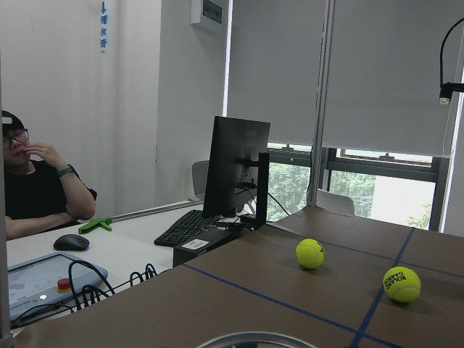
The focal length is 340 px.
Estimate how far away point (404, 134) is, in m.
2.326
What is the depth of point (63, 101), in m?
2.360
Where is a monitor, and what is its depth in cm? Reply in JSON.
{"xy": [237, 168], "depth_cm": 118.7}
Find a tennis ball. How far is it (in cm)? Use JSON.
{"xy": [402, 282], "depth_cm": 64.6}
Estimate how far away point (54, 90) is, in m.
2.306
